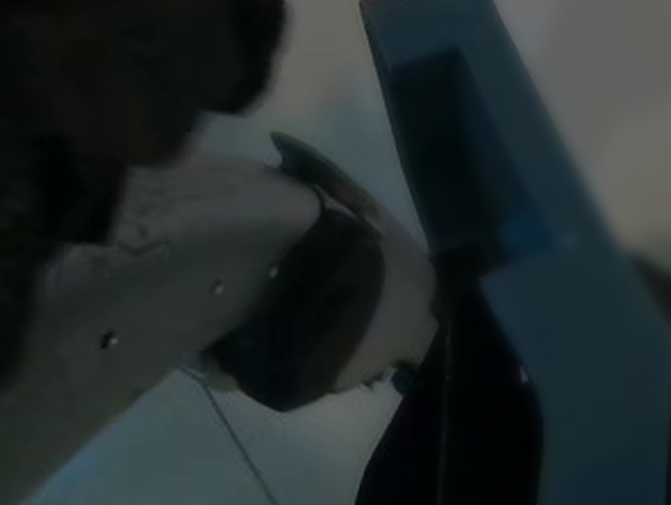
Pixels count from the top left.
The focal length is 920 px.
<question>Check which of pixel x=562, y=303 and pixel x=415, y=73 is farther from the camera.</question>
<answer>Farther: pixel x=415, y=73</answer>
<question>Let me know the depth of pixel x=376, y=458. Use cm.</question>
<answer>That's 7.5 cm.</answer>
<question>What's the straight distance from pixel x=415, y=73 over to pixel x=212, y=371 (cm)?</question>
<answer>About 25.2 cm apart.</answer>
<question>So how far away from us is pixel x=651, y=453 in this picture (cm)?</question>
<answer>Close to 6.6 cm.</answer>
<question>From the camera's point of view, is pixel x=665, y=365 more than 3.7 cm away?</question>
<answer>Yes.</answer>
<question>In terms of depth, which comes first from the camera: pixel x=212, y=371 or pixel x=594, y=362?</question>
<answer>Pixel x=594, y=362 is nearer the lens.</answer>
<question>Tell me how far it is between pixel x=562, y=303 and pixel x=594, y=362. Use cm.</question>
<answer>Approximately 0.6 cm.</answer>
